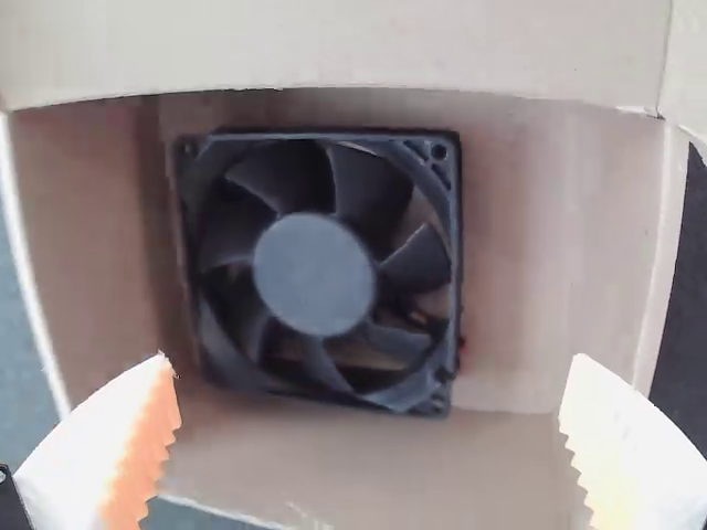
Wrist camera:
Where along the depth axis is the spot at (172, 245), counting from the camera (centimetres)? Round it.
24

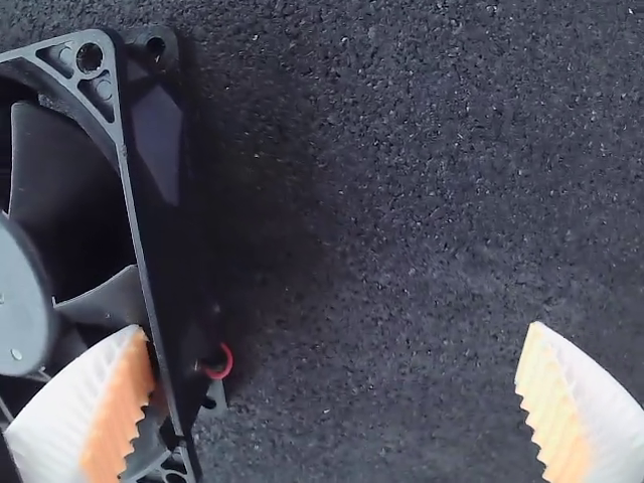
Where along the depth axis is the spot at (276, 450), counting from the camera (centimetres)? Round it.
14

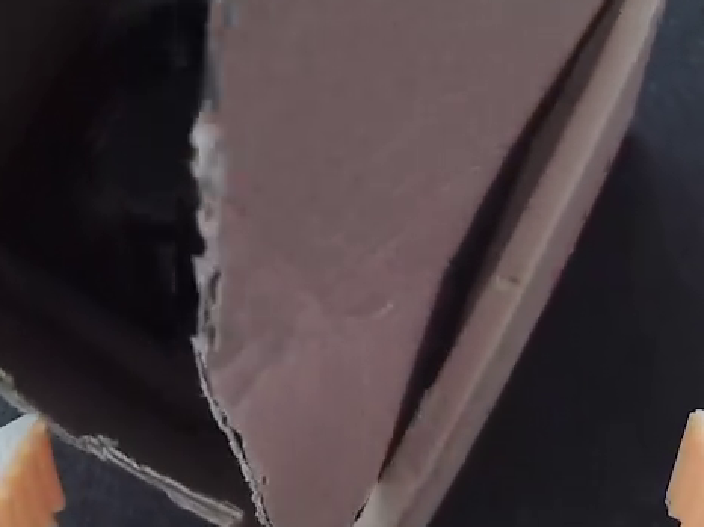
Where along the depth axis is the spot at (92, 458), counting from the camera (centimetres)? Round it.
22

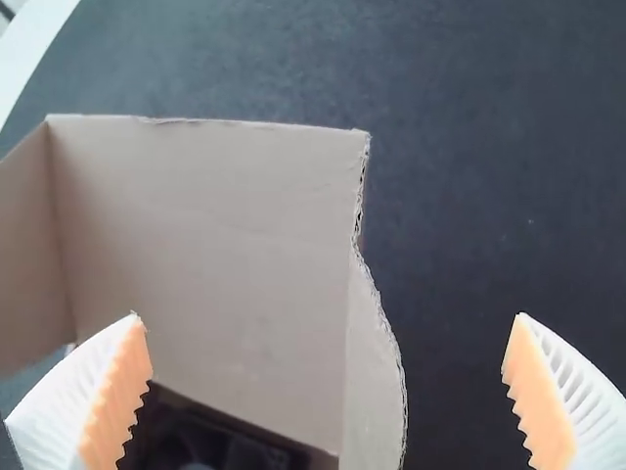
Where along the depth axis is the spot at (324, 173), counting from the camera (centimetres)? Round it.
17

